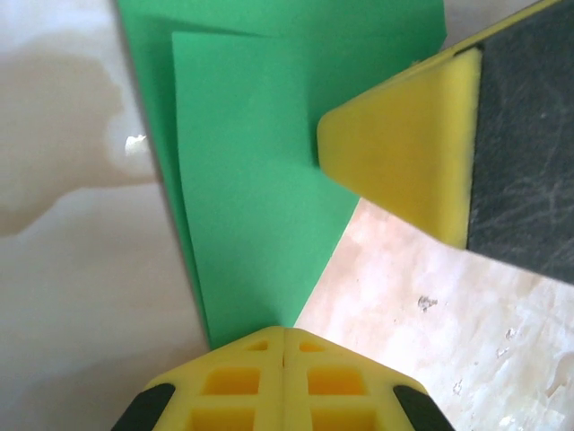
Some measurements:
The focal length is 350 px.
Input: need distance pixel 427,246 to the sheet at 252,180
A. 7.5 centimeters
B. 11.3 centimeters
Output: A. 7.5 centimeters
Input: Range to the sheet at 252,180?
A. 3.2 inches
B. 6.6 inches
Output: A. 3.2 inches
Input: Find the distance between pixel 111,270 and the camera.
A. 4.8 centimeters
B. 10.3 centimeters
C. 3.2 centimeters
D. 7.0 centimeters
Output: D. 7.0 centimeters
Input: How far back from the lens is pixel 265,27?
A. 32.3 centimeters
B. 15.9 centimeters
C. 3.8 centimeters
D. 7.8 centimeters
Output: D. 7.8 centimeters
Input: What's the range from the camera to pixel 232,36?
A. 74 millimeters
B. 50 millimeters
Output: A. 74 millimeters
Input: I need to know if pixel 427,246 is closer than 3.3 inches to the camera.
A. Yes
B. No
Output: B. No
